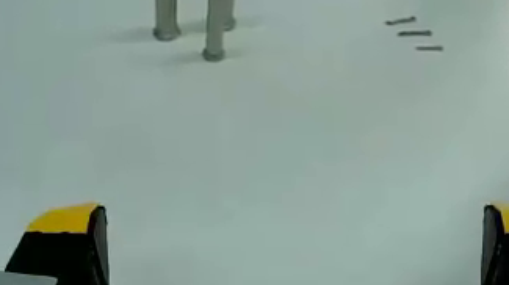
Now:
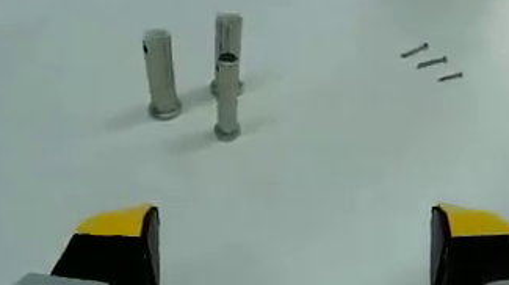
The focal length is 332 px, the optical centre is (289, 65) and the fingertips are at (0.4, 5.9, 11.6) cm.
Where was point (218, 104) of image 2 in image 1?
[207, 29]
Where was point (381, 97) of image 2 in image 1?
[358, 52]
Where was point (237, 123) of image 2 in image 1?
[222, 48]
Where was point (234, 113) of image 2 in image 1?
[220, 39]
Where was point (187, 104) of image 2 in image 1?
[185, 31]
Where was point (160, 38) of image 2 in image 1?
out of view
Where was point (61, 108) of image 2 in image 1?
[78, 25]
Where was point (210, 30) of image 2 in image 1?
out of view
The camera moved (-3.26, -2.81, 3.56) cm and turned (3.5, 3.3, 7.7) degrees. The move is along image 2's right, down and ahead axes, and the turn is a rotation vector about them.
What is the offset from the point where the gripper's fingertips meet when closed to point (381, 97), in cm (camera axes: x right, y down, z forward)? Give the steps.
Same point in image 1: (358, 52)
Lens distortion: small
Corrected for the turn = (358, 52) rotated by (-3.5, -3.3, -7.7) degrees = (337, 65)
Parallax in x = 337 - 381 = -44 px
Pixels from centre = 337 - 289 = 48 px
Depth = (focal length * move right - pixels from centre * move ahead) / parallax = (332 * (-3.26) - 48 * 3.56) / (-44) = (-1082.32 - 170.88) / (-44) = -1253.2 / (-44) = 28.5 cm
Right of the camera: about 8.1 cm
Down from the camera: about 2.8 cm
From the fingertips = (right, down, depth) - fingertips = (8.1, 2.8, 28.5) - (0.4, 5.9, 11.6) = (7.7, -3.1, 16.9) cm
Between the fingers? no
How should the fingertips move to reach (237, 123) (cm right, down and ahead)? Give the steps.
Same point in image 1: (222, 48)
Lens distortion: small
Corrected for the turn = (222, 48) rotated by (-3.5, -3.3, -7.7) degrees = (202, 79)
Parallax in y = 79 - 123 = -44 px
Pixels from centre = 79 - 65 = 14 px
Depth = (focal length * move down - pixels from centre * move ahead) / parallax = (332 * (-2.81) - 14 * 3.56) / (-44) = (-932.92 - 49.84) / (-44) = -982.76 / (-44) = 22.3 cm
Right of the camera = (x - centre x) * depth / focal length = (237 - 289) * 22.3 / 332 = -3.5 cm
Down from the camera = (y - centre y) * depth / focal length = (123 - 65) * 22.3 / 332 = 3.9 cm
From the fingertips = (right, down, depth) - fingertips = (-3.5, 3.9, 22.3) - (0.4, 5.9, 11.6) = (-3.9, -2.0, 10.7) cm
Between the fingers? no
